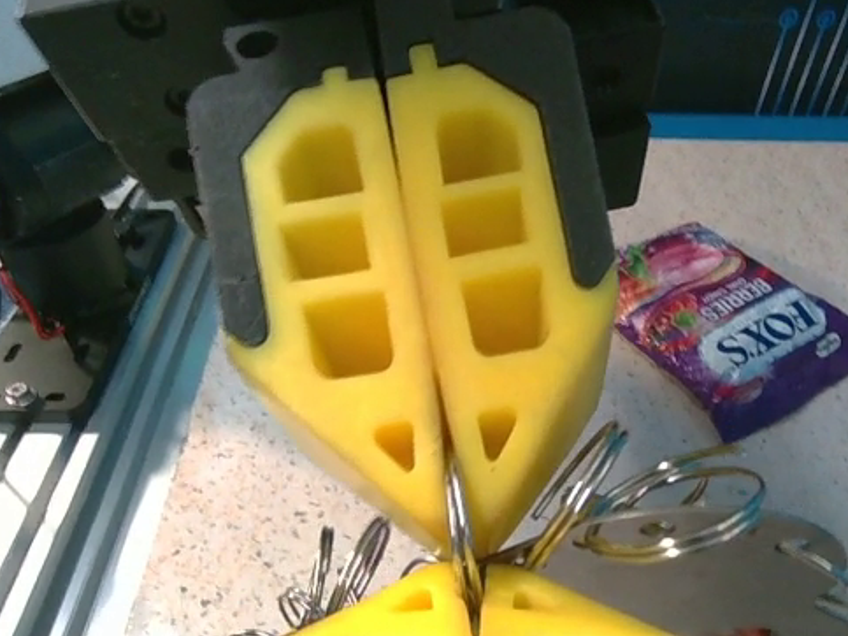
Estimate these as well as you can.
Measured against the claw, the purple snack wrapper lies right.
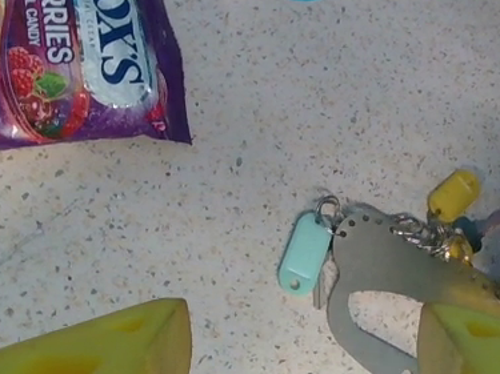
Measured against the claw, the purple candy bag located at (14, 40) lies left.
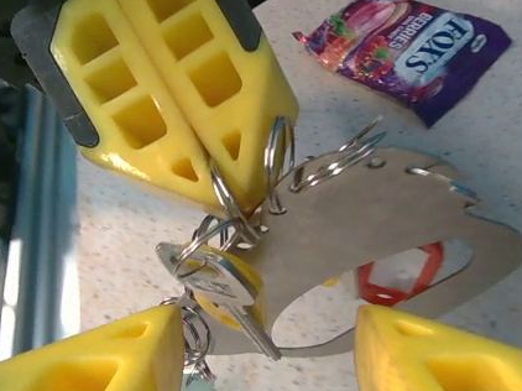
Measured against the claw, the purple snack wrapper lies right.
